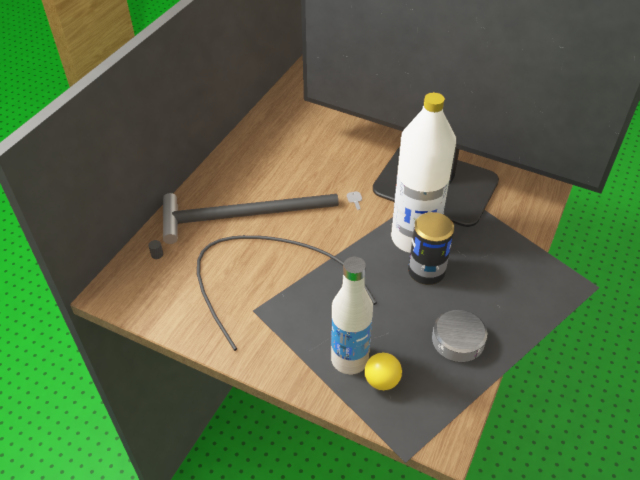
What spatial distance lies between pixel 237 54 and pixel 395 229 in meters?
0.51

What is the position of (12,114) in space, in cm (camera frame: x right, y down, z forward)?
(-131.1, -53.5, 293.6)

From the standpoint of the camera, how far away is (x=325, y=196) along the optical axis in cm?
133.0

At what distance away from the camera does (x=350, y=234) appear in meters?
1.30

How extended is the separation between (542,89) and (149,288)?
74.6cm

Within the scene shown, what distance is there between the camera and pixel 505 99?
117.1 centimetres

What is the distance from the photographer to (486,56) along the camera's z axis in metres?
1.14

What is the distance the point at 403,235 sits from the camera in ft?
4.07

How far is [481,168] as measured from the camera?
55.27 inches

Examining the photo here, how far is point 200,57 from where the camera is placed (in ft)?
4.27

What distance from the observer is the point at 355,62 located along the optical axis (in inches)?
50.02

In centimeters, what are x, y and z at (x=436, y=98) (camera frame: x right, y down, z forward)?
(18.0, -21.8, 106.2)

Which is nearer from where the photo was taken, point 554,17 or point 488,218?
point 554,17

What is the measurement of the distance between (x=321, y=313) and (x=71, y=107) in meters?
0.51

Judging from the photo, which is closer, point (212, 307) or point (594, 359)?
point (212, 307)

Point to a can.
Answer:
[430,248]

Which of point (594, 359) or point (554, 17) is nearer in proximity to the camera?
point (554, 17)

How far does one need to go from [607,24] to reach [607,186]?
68.75 inches
